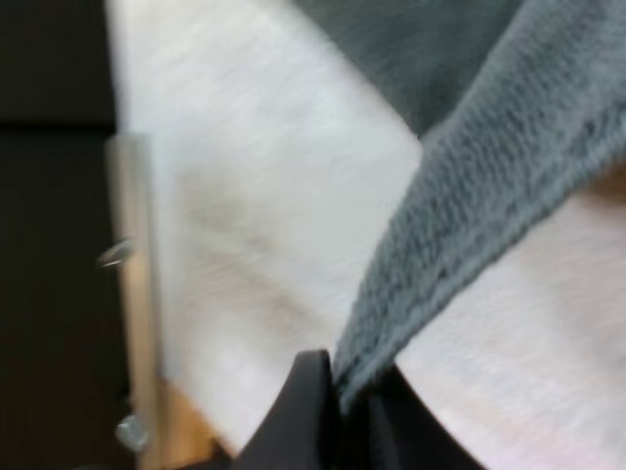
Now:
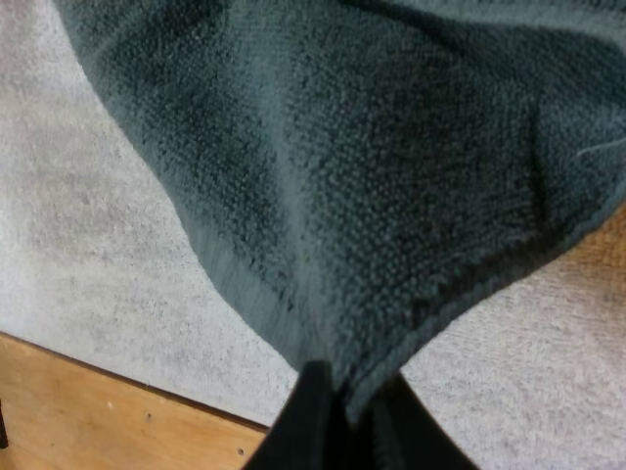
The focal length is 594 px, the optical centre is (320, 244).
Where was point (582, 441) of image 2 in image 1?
out of view
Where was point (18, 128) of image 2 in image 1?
[299, 324]
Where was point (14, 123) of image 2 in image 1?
[297, 319]
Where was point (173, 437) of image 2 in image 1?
out of view
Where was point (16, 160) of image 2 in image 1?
[293, 348]
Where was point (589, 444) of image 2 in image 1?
out of view
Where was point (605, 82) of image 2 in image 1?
out of view
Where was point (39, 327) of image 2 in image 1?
out of view
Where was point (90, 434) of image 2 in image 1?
out of view
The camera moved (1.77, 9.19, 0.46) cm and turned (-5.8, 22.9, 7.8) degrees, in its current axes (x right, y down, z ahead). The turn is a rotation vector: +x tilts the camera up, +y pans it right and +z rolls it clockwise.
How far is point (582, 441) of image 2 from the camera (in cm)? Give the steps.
In image 1: out of view, so can't triangulate
Depth by eye ≈ 20.6 cm
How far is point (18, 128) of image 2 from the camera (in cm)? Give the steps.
In image 1: (299, 324)
Lens distortion: small
With the camera's turn undone = (299, 324) rotated by (5.8, -22.9, -7.8) degrees = (54, 287)
Shift in y = 287 − 128 = 159 px
Pixels from centre = 287 − 244 = 43 px
Depth = (focal length × move down − pixels from centre × move ahead) ÷ shift = (594 × 9.19 − 43 × 0.46) ÷ 159 = (5458.86 − 19.78) ÷ 159 = 5439.08 ÷ 159 = 34.2 cm
